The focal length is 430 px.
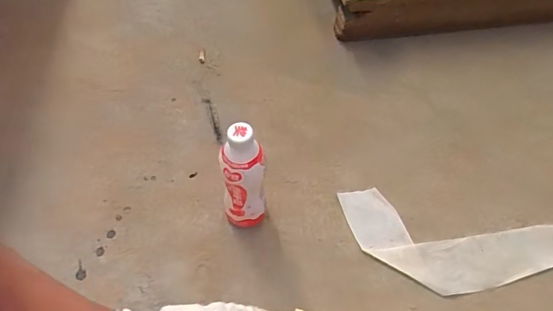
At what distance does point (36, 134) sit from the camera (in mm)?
754

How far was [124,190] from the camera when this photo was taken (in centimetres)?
69.1

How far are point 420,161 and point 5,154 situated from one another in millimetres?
706

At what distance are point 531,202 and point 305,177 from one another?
37.4 cm

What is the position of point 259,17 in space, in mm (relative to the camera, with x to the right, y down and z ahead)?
(-43, -339, 1045)

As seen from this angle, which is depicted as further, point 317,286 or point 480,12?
point 480,12

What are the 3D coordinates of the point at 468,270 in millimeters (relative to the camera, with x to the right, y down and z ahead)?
(285, 171, 638)

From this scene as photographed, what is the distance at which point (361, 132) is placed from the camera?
773mm

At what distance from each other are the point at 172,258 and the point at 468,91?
629 millimetres

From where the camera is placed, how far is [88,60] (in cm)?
86.5

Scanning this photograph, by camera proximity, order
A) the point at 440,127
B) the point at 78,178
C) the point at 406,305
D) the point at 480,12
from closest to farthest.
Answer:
the point at 406,305, the point at 78,178, the point at 440,127, the point at 480,12

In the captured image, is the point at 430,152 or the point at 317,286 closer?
the point at 317,286

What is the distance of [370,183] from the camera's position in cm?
71.5

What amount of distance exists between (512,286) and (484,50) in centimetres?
50.2

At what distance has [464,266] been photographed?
0.642 metres

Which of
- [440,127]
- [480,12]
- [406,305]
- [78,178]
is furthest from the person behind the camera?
[480,12]

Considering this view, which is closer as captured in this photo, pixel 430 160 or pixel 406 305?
pixel 406 305

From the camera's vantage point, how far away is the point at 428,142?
0.756 metres

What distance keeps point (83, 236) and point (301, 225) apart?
33.1 cm

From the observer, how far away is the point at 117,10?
956mm

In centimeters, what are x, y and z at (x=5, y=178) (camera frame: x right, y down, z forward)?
(-44.2, 3.7, 69.5)

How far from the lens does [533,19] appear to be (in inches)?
37.66

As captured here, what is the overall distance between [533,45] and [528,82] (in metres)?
0.131
